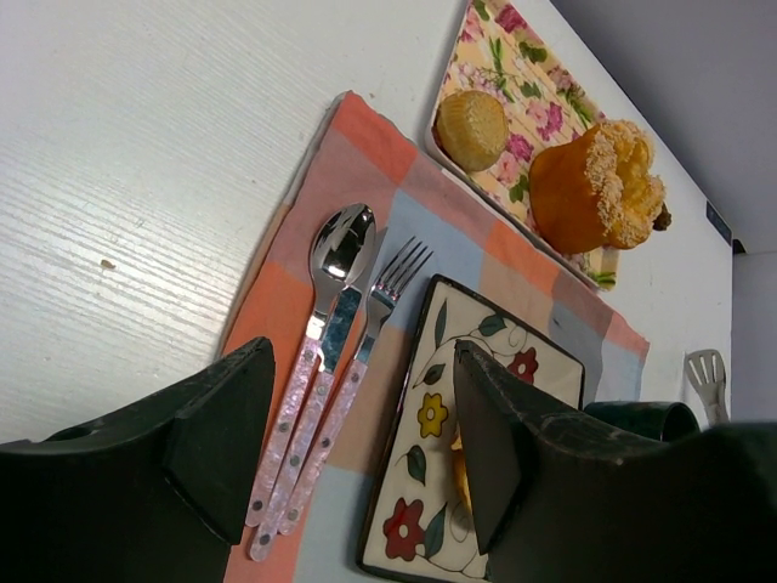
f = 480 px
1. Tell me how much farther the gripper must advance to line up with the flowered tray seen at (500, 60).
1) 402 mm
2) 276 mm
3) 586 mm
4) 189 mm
1
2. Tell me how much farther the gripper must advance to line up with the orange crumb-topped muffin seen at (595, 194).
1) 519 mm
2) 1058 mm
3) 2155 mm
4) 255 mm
4
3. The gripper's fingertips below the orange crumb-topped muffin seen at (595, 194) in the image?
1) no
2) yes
2
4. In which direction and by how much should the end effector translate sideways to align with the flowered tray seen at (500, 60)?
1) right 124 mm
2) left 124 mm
1
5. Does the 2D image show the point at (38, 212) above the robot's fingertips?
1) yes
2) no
1
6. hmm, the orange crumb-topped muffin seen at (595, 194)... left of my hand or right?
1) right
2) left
1
